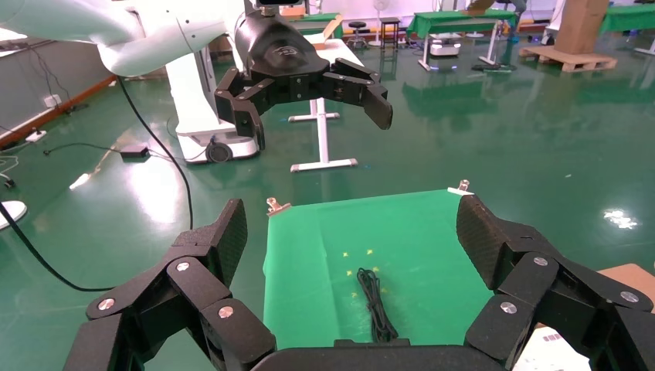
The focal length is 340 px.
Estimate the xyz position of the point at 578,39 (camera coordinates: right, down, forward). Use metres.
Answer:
(1.764, -1.061, 2.367)

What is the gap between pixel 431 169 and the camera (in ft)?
3.974

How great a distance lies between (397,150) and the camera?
4.412ft

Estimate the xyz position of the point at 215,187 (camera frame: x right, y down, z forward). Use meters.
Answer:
(-0.382, -0.006, 1.131)

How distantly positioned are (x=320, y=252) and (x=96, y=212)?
817mm

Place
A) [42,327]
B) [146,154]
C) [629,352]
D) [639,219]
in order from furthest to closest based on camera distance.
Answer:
[146,154] → [639,219] → [42,327] → [629,352]

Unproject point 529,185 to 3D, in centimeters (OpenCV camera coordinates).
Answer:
(66.0, -1.1, 110.6)

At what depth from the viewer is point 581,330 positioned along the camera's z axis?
0.306ft

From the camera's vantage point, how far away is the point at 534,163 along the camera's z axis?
1228 mm

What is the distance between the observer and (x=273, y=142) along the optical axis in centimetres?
142.7

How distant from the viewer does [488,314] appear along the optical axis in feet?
0.259

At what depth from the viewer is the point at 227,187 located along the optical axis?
113.0 cm

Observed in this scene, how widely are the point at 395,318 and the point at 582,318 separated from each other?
0.406m

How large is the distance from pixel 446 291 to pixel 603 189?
3.042 ft

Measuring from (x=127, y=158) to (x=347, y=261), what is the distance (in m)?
1.134

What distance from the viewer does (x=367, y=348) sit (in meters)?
0.069

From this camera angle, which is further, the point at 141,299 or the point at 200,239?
the point at 200,239

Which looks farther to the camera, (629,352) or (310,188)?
(310,188)

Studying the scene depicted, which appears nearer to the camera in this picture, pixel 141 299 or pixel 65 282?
pixel 141 299

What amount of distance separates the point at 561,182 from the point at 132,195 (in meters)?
1.417

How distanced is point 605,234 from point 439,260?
26.09 inches

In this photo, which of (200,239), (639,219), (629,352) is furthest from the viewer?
(639,219)

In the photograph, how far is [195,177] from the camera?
1.183m
